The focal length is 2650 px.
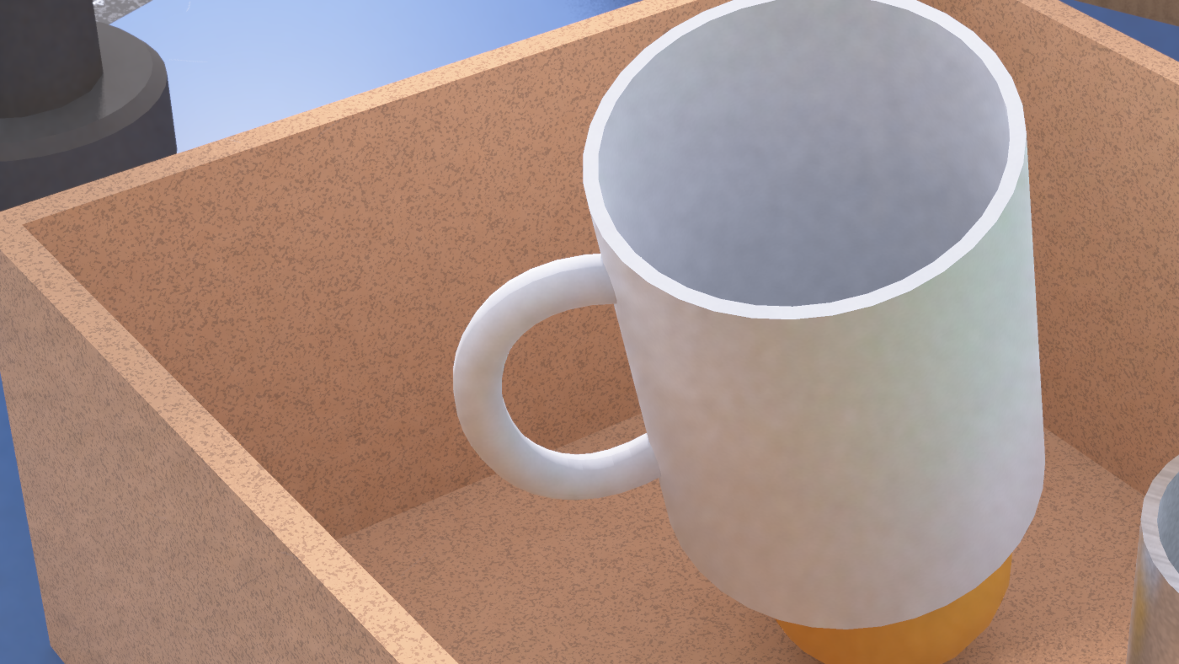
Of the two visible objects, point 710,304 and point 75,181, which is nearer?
point 710,304

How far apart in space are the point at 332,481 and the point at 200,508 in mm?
150

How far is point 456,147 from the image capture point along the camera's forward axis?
25.12 inches

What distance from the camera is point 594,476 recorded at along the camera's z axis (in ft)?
1.85

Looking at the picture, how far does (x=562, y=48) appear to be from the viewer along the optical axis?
64.3 cm

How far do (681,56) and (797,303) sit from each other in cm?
9.2

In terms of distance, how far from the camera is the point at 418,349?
66.0cm

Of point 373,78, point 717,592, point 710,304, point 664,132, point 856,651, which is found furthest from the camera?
point 373,78

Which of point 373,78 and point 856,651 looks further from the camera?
point 373,78

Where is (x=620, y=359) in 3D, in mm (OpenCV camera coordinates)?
(8, 7, 702)

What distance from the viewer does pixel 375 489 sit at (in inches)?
26.48

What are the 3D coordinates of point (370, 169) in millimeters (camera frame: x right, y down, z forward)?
(-52, -38, 626)

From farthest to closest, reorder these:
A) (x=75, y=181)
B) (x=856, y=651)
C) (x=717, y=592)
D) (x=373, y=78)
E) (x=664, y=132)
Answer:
(x=373, y=78) > (x=75, y=181) > (x=717, y=592) > (x=856, y=651) > (x=664, y=132)

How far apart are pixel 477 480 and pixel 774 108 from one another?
174 mm

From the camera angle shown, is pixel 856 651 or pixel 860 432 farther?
pixel 856 651

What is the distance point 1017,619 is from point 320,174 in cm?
19.7

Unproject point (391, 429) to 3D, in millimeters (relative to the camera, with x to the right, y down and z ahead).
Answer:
(-50, 24, 667)

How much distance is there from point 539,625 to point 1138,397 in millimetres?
161

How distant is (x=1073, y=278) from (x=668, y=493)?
0.16 m

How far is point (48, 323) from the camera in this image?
1.830ft

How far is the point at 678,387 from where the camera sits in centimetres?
51.7

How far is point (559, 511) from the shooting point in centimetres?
68.0

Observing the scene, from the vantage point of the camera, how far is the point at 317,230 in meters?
0.62
